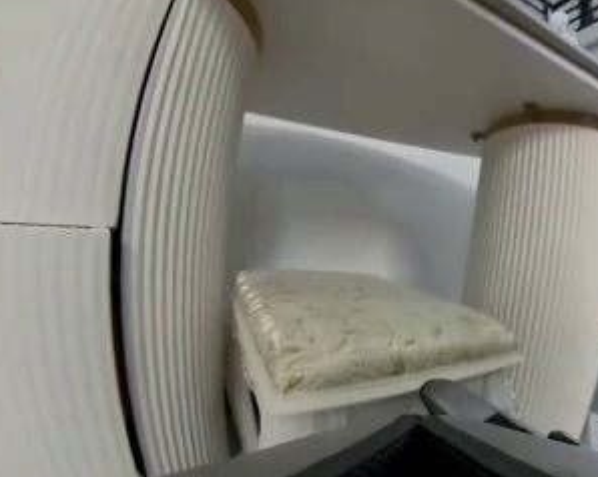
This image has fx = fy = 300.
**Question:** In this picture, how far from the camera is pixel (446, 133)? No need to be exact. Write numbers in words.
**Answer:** Five hundred thirty-two millimetres.

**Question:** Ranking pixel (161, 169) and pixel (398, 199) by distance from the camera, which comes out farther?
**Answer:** Pixel (398, 199).

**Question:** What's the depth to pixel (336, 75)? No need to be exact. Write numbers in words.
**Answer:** Four hundred twenty-two millimetres.

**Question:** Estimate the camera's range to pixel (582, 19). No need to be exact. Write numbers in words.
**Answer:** Two thousand nineteen millimetres.

